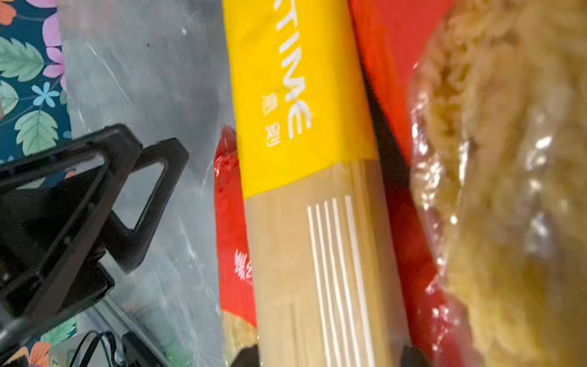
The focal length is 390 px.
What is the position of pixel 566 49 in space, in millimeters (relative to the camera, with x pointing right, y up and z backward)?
(54, 25, -70)

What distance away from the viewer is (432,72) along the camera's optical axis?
0.322 feet

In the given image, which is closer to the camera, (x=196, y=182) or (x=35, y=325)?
(x=35, y=325)

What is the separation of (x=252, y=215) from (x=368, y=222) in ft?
0.192

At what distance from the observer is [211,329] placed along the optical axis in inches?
13.86

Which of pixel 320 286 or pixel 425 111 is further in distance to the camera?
pixel 320 286

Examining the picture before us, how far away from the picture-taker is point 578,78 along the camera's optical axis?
69mm

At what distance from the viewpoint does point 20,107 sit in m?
0.560

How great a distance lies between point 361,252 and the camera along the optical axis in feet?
0.396

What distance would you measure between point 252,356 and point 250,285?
11.9 centimetres

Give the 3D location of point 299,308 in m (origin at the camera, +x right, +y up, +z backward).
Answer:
(0.003, -0.041, -0.142)

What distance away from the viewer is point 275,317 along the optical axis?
0.154 metres

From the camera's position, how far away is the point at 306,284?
0.457 ft

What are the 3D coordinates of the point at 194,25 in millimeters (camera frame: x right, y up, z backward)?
(-69, 107, -279)

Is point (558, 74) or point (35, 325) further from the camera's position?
point (35, 325)

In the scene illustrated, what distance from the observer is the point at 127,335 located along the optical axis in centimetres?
48.1

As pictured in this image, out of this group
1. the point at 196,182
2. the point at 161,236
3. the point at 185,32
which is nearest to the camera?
the point at 185,32

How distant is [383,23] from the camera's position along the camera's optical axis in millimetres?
114

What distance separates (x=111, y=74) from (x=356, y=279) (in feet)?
1.217

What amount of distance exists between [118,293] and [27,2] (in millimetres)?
381

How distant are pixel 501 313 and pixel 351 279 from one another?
0.045 metres

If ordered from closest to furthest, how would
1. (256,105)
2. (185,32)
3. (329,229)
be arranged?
(329,229) → (256,105) → (185,32)
